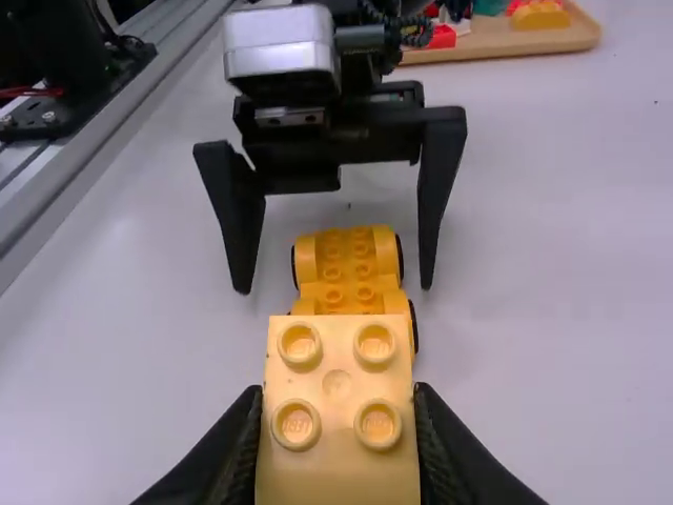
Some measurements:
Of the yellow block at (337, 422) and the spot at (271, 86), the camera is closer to the yellow block at (337, 422).
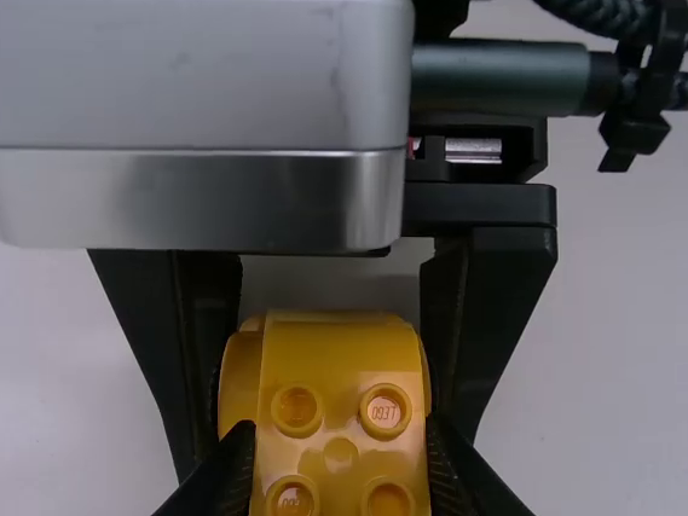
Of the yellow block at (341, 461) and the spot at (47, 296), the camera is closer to the yellow block at (341, 461).
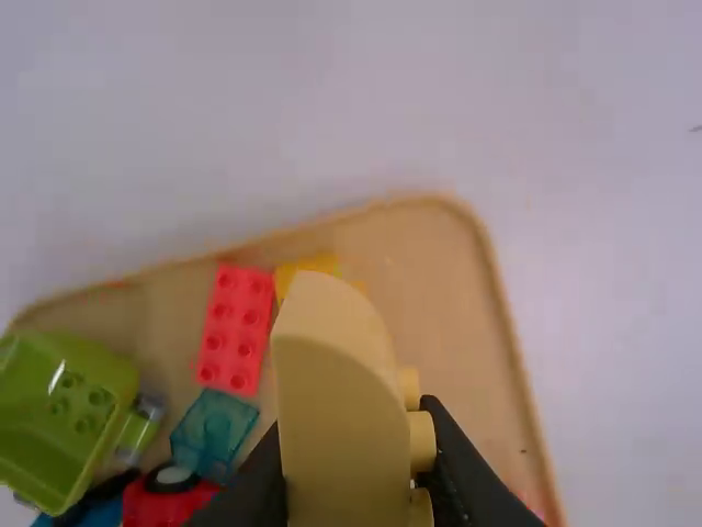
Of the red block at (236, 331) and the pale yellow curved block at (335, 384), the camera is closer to the pale yellow curved block.
